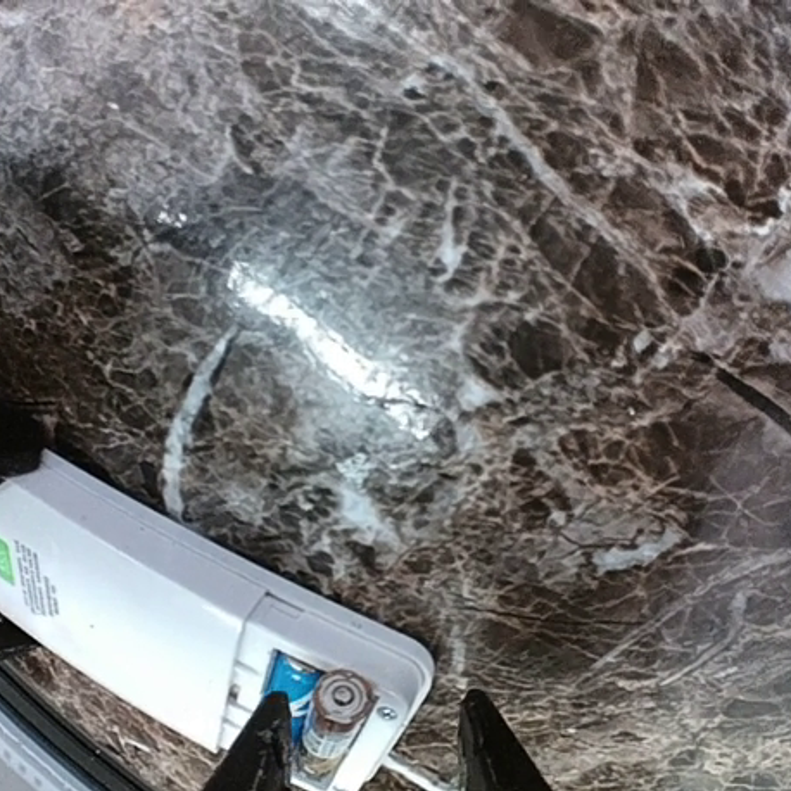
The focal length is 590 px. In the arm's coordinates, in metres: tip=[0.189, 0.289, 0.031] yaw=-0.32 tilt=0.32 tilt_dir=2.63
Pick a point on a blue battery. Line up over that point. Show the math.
Blue battery: pixel (294, 677)
Where the gripper would land: (385, 691)
Error right in the picture ≈ -0.017 m
Error up in the picture ≈ -0.002 m
Picture right, in the arm's axes = (cos(yaw), sin(yaw)) = (cos(-0.32), sin(-0.32)) = (0.949, -0.315)
Picture up, in the arm's axes = (-sin(yaw), cos(yaw)) = (0.315, 0.949)
Move = error right × picture right + error up × picture up = -0.017 × (0.949, -0.315) + (-0.002) × (0.315, 0.949) = (-0.017, 0.003) m
Goal = tip + move = (0.189, 0.289) + (-0.017, 0.003) = (0.172, 0.292) m
Length of the move = √((-0.017)² + 0.003²) = 0.017 m
Already lined up (within 0.02 m)? 0.017 < 0.02, so yes
